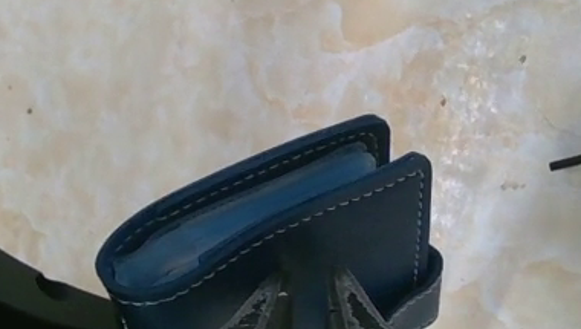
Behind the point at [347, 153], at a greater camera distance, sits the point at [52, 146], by 11 inches.
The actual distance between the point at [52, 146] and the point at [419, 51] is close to 11 inches.
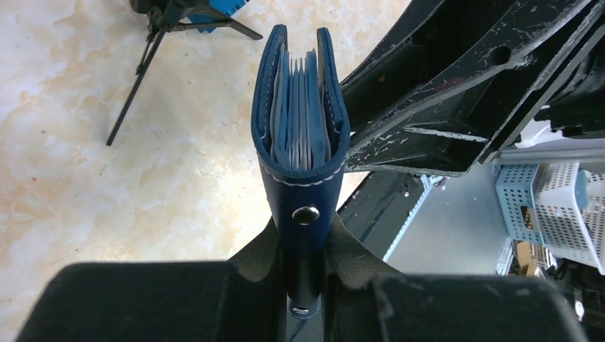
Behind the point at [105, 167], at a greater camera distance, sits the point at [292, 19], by 5 inches.
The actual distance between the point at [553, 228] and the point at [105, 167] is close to 36 inches.
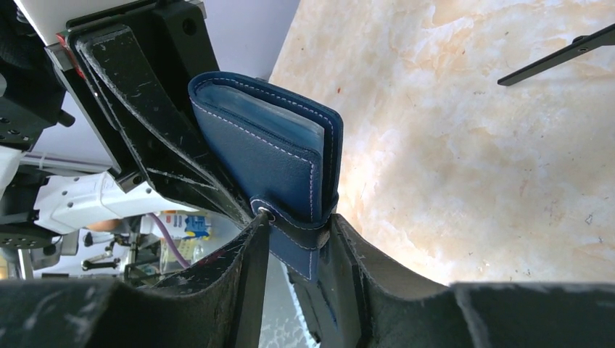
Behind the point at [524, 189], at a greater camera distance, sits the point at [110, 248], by 99 inches.
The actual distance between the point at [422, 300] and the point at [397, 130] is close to 11 inches.
